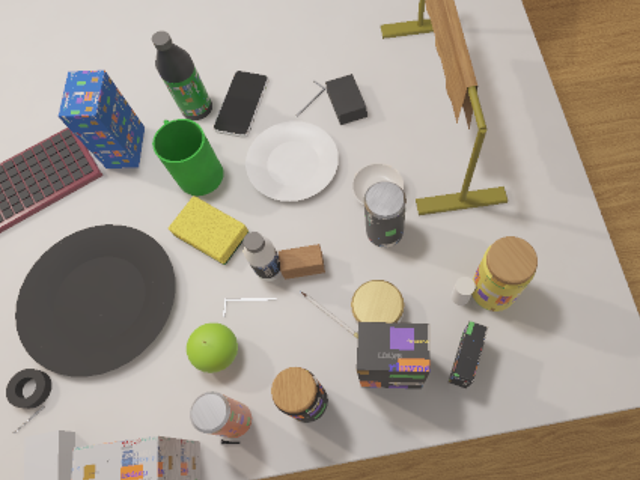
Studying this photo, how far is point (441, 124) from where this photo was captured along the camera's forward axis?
100.1 centimetres

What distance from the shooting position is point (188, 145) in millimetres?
989

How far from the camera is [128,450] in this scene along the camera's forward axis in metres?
0.673

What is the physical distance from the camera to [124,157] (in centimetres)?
100.0

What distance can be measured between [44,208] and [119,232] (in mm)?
162

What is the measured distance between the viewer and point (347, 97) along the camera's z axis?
100.9 centimetres

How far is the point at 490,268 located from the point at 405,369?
0.191m

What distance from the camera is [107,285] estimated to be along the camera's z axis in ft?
3.084

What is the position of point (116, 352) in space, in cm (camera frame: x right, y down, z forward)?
(-32.1, 18.1, 88.2)

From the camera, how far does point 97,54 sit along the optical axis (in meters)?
1.153

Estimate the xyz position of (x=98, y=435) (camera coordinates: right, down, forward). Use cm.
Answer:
(-33.6, 30.0, 84.6)

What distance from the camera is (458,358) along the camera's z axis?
29.76 inches

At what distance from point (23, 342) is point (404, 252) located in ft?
2.084
